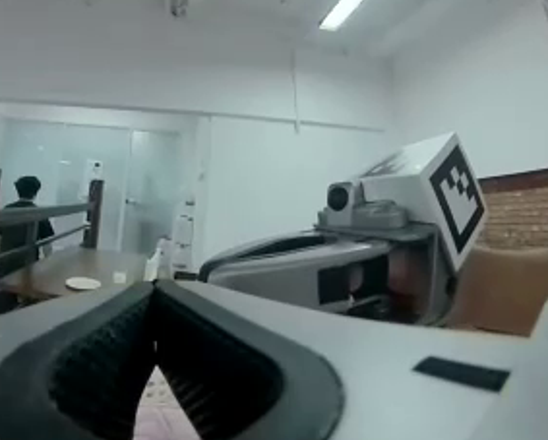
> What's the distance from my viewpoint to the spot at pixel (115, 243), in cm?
437.0 cm.
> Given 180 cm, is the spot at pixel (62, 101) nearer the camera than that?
No.
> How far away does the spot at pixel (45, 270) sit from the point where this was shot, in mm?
1203 mm.
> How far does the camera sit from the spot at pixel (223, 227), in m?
3.278 m.
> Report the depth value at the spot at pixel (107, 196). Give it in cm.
422.3 cm.
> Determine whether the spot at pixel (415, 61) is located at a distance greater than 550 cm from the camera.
No.
